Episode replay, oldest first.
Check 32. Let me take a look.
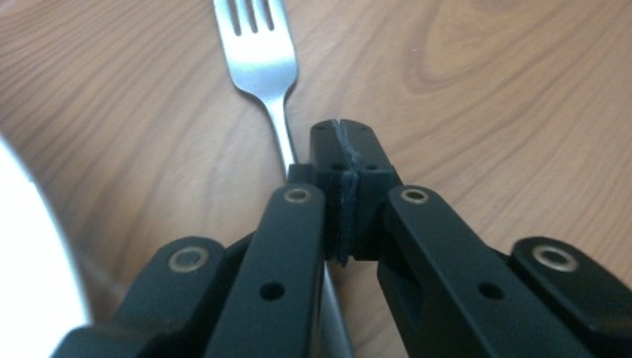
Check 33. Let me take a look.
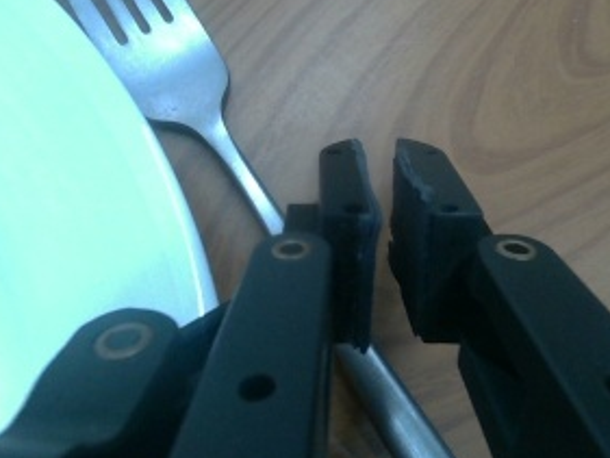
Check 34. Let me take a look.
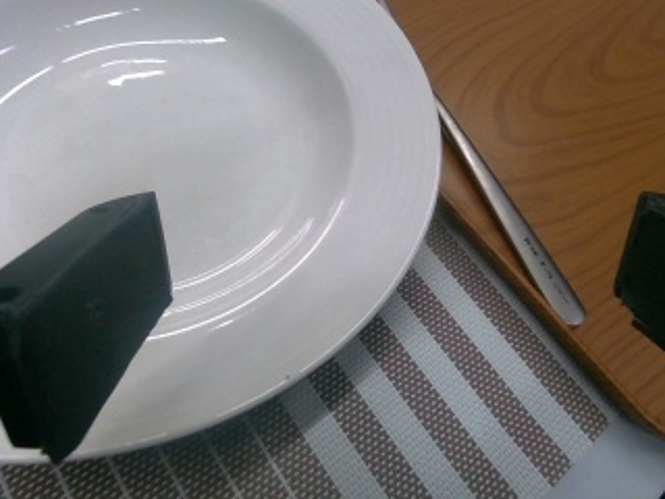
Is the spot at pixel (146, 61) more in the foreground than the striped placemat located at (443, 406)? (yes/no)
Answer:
no
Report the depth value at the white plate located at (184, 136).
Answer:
The depth of the white plate located at (184, 136) is 18.3 centimetres.
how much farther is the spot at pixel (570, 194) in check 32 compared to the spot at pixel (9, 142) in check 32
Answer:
The depth offset of the spot at pixel (570, 194) in check 32 relative to the spot at pixel (9, 142) in check 32 is 2.7 centimetres.
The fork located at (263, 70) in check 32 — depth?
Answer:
The fork located at (263, 70) in check 32 sits 11.2 centimetres from the camera.
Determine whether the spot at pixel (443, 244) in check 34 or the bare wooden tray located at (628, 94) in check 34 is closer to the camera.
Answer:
Of the spot at pixel (443, 244) in check 34 and the bare wooden tray located at (628, 94) in check 34, the lower depth value goes to the spot at pixel (443, 244) in check 34.
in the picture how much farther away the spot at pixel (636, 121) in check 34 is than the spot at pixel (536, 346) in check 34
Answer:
The additional distance from the camera to the spot at pixel (636, 121) in check 34, beyond the spot at pixel (536, 346) in check 34, is 4.9 centimetres.
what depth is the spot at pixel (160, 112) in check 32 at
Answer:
The distance from the camera to the spot at pixel (160, 112) in check 32 is 10.6 centimetres.
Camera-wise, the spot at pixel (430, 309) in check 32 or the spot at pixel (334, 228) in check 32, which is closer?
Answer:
Between the spot at pixel (334, 228) in check 32 and the spot at pixel (430, 309) in check 32, the nearer to the camera turns out to be the spot at pixel (430, 309) in check 32.
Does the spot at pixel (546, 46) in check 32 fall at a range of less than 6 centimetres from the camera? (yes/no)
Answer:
no
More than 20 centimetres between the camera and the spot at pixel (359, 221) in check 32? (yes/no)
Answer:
no
